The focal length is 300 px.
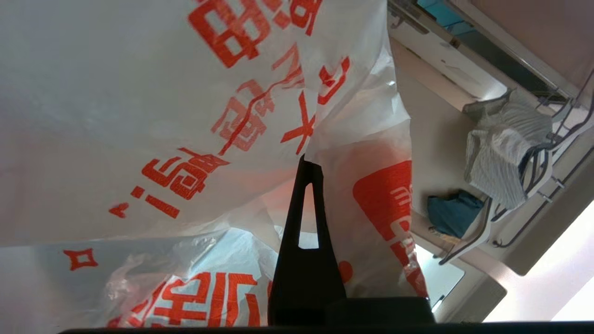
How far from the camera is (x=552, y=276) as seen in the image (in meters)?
1.081

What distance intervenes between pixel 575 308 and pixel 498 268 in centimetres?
31.4

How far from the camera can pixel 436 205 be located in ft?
3.480

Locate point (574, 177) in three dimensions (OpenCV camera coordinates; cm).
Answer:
(92.4, 2.2, 99.1)

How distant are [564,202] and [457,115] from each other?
18.41 inches

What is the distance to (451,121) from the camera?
993mm

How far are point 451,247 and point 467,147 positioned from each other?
40.2cm

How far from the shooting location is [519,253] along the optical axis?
106.3 cm

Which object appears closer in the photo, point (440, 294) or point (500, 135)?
point (500, 135)

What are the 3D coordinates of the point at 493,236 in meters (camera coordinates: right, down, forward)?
(0.709, 0.237, 1.075)

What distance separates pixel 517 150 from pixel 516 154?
0.044ft

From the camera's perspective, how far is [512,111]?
93.7 cm

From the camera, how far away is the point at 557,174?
3.240 feet

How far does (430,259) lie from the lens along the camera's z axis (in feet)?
3.835

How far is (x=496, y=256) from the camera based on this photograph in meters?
1.096

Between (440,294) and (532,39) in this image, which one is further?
(440,294)

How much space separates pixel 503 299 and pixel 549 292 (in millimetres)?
164

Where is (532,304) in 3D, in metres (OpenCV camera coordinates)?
(0.886, 0.506, 1.121)

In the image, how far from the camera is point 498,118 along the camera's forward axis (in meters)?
0.934

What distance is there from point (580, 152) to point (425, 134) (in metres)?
0.512
